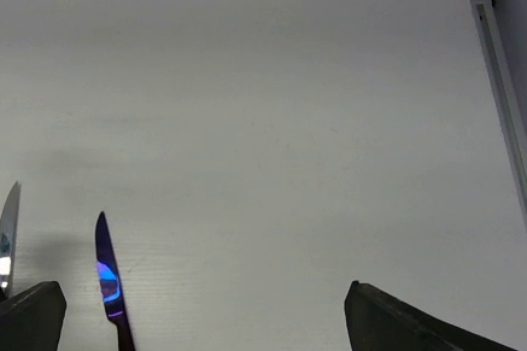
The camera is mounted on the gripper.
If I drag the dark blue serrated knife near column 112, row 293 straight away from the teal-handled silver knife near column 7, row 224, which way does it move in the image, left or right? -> Right.
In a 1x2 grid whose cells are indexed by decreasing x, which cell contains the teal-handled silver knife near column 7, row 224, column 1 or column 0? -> Column 1.
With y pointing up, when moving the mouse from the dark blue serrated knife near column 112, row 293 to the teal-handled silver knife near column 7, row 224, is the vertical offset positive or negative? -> Positive.
